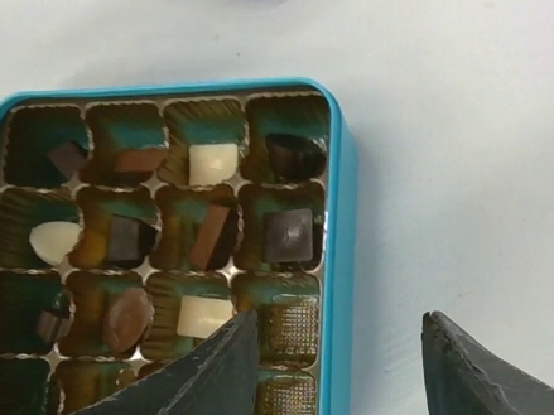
(1) After mirroring the image top-to-bottom, is the teal box at (33, 372) on the right or left side?
Solution: Left.
(2) Nudging the teal box at (33, 372) so it sits nearer the image's vertical centre line means moving it which way, right or left?
Solution: Right.
